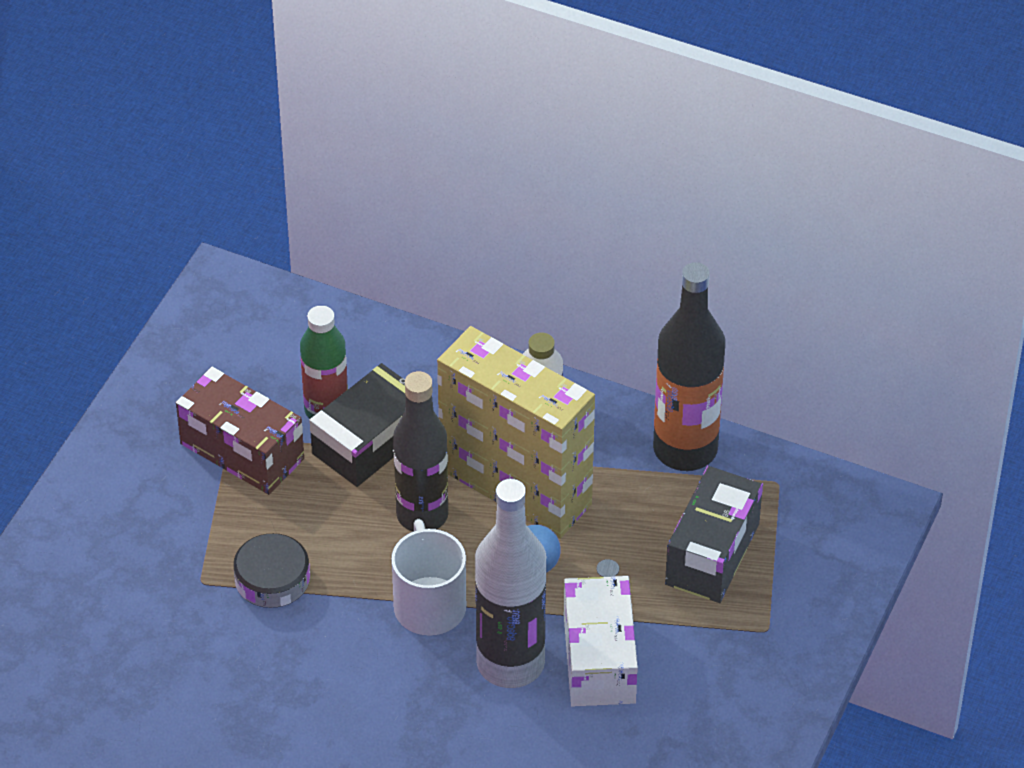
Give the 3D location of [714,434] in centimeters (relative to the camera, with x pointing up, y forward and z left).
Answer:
(-5.8, 404.8, -23.3)

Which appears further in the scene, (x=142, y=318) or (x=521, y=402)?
(x=142, y=318)

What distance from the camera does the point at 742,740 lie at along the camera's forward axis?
150.79 inches

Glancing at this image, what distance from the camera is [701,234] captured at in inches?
168.31

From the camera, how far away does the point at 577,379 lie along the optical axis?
163.98 inches

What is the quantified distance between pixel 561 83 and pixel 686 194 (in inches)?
8.06

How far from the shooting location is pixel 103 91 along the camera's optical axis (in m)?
5.610

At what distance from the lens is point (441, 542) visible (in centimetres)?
391.4

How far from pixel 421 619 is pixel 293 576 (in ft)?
0.505

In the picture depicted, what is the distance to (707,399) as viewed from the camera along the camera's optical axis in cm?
398.4

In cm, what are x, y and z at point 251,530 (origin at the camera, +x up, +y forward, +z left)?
(-16.7, 401.5, 29.7)

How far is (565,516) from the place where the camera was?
3988mm

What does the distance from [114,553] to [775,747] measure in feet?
2.574

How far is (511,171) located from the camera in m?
4.340

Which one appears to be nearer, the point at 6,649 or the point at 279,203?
the point at 6,649

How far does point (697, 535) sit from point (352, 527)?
0.402 metres

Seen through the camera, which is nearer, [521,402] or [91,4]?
[521,402]
